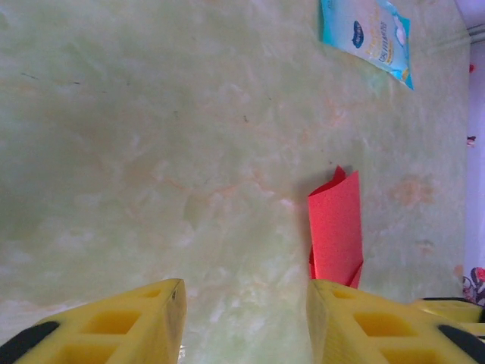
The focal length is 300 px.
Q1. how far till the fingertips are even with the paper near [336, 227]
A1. 14.3 cm

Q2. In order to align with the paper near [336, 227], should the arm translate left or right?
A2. right

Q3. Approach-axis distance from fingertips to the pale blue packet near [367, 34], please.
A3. 25.8 cm

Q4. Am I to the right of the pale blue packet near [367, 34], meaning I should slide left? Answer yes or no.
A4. no

